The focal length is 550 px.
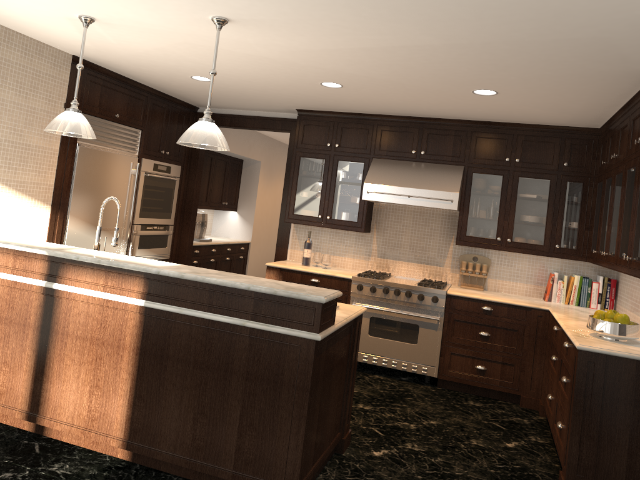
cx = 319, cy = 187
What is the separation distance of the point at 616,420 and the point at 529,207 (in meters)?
2.42

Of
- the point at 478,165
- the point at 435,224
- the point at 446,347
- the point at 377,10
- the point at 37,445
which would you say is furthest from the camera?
the point at 435,224

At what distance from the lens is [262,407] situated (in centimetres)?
279

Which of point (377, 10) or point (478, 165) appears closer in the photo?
point (377, 10)

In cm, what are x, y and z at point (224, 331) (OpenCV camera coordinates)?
(-50, 75, 288)

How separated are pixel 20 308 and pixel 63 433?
0.77 meters

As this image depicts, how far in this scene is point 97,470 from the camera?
2.94 m

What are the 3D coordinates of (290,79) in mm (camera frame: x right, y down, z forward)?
(-247, -923, 4681)

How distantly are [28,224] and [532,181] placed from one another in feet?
14.8

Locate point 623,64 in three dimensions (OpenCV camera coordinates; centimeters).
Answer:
(180, -73, 327)

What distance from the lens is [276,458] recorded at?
275 centimetres

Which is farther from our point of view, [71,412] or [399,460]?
[399,460]

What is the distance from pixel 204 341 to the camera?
292cm

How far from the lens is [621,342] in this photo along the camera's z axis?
354 centimetres

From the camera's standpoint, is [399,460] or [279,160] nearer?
[399,460]

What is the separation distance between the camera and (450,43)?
327cm

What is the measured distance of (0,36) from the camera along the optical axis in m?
4.08

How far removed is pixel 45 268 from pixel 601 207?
4323mm

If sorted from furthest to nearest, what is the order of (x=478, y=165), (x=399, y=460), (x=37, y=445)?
(x=478, y=165)
(x=399, y=460)
(x=37, y=445)

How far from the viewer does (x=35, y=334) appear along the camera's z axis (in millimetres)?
3243

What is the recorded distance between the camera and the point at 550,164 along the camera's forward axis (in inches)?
208

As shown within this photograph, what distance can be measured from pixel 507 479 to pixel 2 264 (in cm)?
337

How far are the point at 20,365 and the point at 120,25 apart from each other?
2.24 meters
